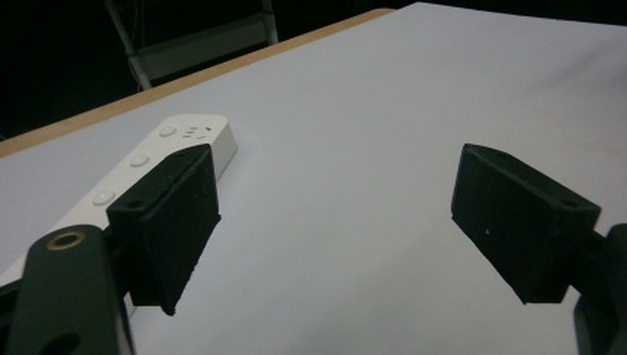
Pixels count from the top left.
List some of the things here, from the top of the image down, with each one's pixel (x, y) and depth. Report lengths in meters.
- grey metal frame: [148, 64], 1.621 m
- white power strip: [182, 130], 0.284 m

